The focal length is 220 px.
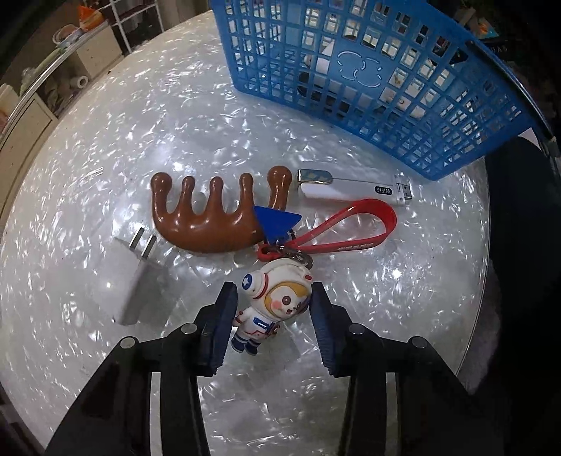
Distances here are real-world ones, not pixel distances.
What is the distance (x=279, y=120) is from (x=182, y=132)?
0.294 feet

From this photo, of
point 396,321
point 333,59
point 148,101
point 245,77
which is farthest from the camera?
point 148,101

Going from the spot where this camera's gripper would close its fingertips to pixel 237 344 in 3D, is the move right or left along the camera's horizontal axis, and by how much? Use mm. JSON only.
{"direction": "left", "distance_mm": 21}

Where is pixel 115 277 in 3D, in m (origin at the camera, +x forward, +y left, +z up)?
(0.107, 0.102, -0.028)

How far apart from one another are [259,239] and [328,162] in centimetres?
8.4

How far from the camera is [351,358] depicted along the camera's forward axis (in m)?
0.065

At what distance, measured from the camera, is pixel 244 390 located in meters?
0.117

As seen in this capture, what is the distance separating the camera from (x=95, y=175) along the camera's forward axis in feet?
0.497

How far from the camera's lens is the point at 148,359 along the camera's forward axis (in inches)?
2.37

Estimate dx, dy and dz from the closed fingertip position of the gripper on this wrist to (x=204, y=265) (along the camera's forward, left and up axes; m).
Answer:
(0.008, 0.048, 0.013)

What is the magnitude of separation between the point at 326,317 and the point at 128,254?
0.121m

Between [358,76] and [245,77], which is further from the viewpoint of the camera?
[245,77]

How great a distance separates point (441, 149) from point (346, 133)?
0.287 ft

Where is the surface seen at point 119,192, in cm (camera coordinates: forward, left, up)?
(14.8, 13.7, 3.5)

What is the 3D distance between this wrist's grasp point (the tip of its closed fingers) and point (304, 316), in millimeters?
27

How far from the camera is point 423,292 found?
140 mm

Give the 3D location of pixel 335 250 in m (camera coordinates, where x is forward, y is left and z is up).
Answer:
(0.137, -0.038, -0.011)

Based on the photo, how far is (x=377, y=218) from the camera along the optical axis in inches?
6.07

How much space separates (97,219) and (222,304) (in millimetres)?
147

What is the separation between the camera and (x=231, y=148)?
163 millimetres

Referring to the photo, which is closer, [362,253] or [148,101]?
[362,253]

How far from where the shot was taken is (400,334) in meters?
0.131

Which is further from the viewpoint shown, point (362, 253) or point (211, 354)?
point (362, 253)

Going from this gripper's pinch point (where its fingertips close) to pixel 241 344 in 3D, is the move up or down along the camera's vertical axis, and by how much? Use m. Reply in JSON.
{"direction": "down", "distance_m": 0.027}

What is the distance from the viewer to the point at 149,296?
0.428 feet

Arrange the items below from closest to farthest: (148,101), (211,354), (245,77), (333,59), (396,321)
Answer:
(211,354) < (333,59) < (396,321) < (245,77) < (148,101)

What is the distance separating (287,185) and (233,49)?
123 mm
